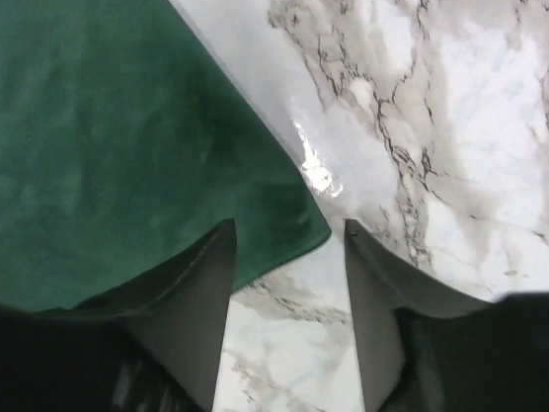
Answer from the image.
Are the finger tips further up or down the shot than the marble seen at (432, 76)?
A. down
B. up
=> A.
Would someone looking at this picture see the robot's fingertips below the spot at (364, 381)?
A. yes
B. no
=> B.
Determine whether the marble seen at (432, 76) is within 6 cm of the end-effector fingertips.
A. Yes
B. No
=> B.
